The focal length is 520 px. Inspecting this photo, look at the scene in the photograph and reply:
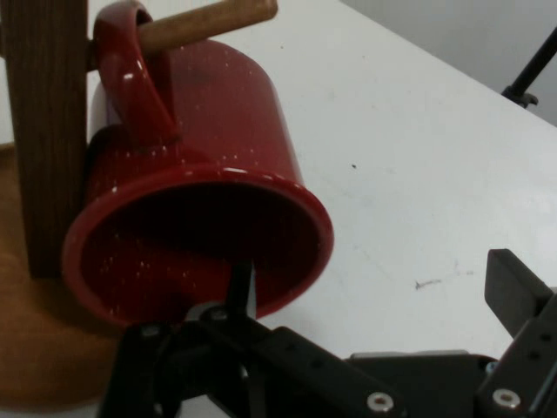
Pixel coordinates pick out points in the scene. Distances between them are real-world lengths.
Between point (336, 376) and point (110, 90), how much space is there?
0.375 ft

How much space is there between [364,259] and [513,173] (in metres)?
0.186

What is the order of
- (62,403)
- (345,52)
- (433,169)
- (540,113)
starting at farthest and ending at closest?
(540,113), (345,52), (433,169), (62,403)

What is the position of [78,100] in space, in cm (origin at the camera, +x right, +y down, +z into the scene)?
(-6.5, -3.5, 17.2)

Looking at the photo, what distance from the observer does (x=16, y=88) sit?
165 mm

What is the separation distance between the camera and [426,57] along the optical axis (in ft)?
1.686

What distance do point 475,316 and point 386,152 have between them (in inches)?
5.53

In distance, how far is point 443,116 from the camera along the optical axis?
0.463 meters

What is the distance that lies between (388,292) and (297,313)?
65mm

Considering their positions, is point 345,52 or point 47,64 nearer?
point 47,64

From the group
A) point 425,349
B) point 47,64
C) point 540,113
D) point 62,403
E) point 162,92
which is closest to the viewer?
point 47,64

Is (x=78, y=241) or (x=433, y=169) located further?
(x=433, y=169)

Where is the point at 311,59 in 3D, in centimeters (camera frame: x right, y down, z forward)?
(2.8, -12.8, 45.6)

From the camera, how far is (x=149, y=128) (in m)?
0.172

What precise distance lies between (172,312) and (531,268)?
272mm

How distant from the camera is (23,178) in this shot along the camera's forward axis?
0.196 m

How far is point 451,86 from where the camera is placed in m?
0.496

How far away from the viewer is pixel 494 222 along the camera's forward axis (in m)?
0.398

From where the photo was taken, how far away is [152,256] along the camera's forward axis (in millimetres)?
243

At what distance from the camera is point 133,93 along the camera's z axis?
16.5 centimetres

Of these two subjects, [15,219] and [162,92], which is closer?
[162,92]

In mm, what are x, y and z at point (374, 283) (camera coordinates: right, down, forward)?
(60, 47, 329)

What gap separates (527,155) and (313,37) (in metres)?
0.217
